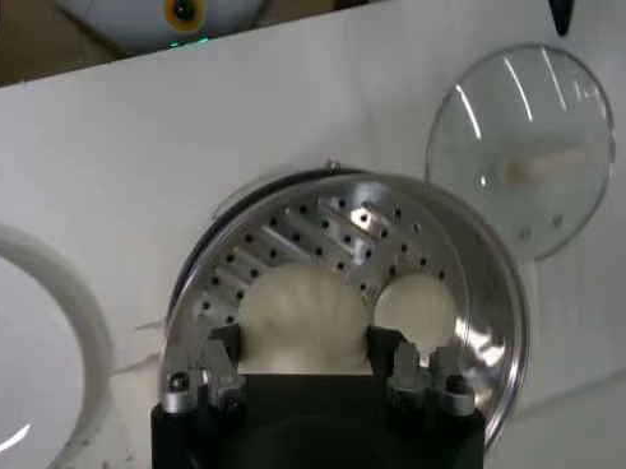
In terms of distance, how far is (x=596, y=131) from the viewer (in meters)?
0.60

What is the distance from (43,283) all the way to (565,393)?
0.76m

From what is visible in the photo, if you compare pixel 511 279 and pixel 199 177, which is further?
pixel 199 177

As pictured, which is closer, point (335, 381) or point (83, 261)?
point (335, 381)

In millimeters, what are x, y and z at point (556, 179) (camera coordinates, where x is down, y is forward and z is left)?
(-76, 596, -334)

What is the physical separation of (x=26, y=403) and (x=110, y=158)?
11.81 inches

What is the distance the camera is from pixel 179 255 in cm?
48.0

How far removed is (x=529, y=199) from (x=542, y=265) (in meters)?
0.10

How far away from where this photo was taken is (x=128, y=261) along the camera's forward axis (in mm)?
466

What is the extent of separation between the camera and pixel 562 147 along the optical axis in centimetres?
56.4

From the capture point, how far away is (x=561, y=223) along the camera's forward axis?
614 mm

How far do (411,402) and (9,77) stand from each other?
118.3 centimetres

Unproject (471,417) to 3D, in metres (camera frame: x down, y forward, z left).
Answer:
(0.064, 0.150, -0.055)

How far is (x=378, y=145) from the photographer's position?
1.713 ft

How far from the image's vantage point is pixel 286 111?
48.5cm

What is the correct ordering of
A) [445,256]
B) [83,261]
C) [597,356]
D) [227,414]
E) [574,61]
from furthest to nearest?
[597,356] > [574,61] > [83,261] > [445,256] > [227,414]

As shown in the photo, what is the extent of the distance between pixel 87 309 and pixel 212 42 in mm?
333

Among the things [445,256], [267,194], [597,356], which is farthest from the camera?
[597,356]

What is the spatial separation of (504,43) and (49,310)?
0.63 m

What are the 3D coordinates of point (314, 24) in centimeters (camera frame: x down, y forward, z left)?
(-23.9, 47.7, -0.1)

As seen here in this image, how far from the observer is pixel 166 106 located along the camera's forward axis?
1.473 feet

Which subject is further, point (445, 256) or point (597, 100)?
point (597, 100)

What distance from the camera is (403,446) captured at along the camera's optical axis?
13.1 cm
